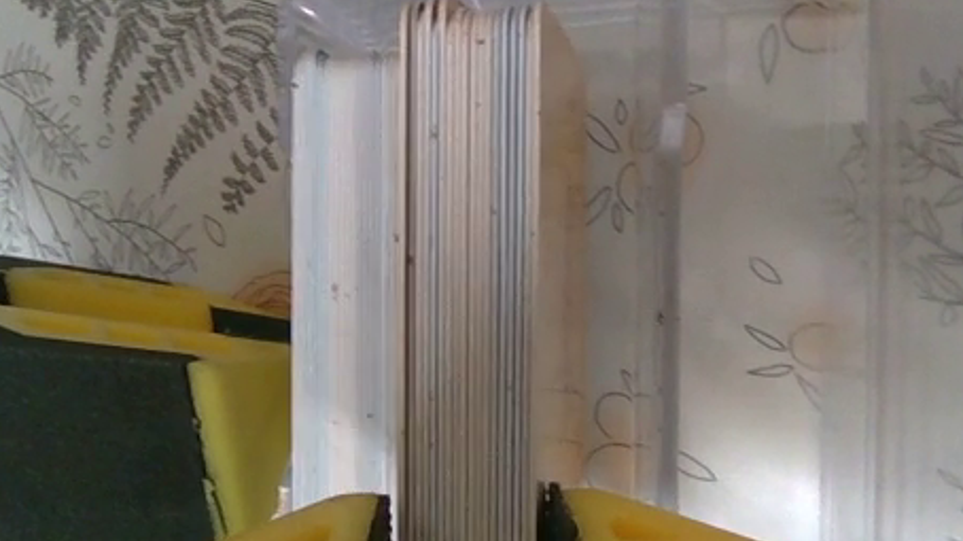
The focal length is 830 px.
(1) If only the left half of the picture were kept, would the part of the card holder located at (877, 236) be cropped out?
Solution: yes
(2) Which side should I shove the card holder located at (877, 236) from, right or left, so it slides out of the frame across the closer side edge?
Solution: left
